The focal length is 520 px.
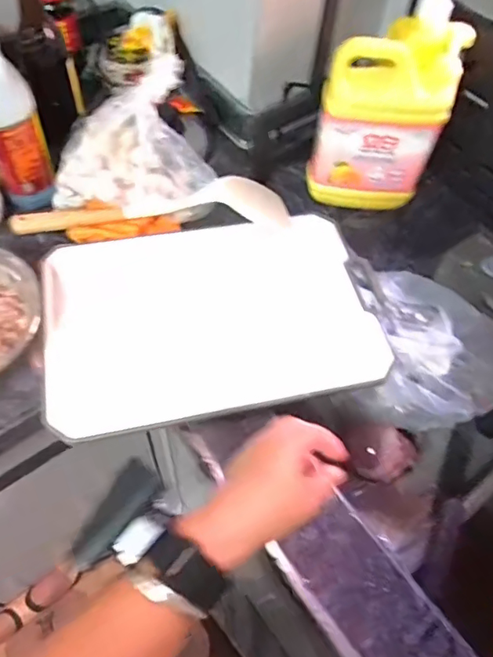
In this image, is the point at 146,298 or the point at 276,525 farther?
the point at 146,298

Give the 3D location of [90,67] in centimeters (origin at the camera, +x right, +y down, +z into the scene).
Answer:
(-22.4, -37.5, 73.2)

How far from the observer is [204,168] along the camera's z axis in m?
0.650

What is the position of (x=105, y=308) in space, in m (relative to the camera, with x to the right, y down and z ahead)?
(-0.170, -0.024, 0.624)

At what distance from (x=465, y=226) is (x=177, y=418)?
0.441m

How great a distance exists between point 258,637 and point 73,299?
2.682ft

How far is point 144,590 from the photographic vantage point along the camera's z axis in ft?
0.979

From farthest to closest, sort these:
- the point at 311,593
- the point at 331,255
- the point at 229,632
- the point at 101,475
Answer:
the point at 101,475 > the point at 229,632 > the point at 331,255 > the point at 311,593

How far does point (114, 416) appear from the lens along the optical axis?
0.555 metres

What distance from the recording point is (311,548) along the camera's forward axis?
0.496 m

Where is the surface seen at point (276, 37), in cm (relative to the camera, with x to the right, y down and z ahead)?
(3.7, -35.7, 62.8)

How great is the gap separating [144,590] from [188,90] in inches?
26.73

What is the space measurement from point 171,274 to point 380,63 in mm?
338

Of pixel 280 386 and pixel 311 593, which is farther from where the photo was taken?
pixel 280 386

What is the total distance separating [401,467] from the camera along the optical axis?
0.650 metres

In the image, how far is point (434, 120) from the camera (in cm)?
56.6

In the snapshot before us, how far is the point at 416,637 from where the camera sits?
46.2 centimetres

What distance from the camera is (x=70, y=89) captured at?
67.0 centimetres

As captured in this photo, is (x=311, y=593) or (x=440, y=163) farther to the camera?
(x=440, y=163)

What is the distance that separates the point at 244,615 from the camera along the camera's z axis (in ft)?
3.500

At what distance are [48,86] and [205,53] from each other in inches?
8.84

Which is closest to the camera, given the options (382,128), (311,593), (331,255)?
(311,593)

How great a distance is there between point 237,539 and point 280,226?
1.461 feet
